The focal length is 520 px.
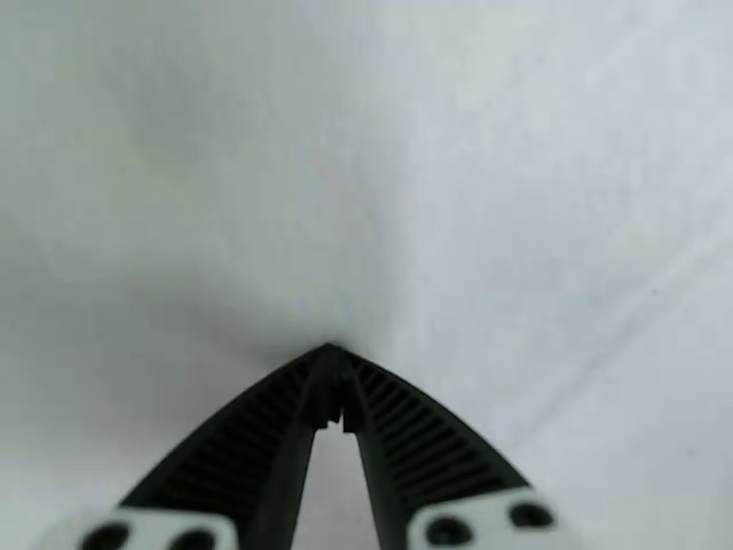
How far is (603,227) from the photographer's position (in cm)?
14.2

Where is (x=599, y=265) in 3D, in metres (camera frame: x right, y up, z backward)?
(0.066, 0.003, -0.148)

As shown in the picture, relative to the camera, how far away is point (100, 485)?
0.523 ft

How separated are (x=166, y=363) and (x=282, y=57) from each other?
0.085 m

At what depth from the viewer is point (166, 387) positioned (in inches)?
5.66

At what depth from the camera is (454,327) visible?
5.97 inches

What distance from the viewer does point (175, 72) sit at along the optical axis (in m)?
0.106

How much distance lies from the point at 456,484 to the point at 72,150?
10.3cm

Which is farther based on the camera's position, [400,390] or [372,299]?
[372,299]

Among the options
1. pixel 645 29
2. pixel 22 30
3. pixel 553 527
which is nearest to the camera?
pixel 553 527

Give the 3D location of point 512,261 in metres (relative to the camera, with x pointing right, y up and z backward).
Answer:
(0.041, 0.003, -0.143)

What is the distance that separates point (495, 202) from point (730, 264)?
0.252ft

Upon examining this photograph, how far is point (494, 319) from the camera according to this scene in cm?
15.2

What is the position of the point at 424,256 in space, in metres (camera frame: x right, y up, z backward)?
(0.015, 0.005, -0.136)

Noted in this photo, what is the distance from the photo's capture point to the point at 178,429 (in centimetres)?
15.1

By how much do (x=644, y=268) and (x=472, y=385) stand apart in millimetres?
61

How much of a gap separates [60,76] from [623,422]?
0.625 ft

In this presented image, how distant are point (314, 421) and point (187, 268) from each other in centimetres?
4.9

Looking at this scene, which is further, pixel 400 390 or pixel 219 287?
pixel 219 287

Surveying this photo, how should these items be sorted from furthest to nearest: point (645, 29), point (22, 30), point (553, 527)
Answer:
point (645, 29) → point (22, 30) → point (553, 527)

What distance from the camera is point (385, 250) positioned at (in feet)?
0.429

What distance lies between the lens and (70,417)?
14.6cm

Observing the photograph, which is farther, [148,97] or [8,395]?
[8,395]
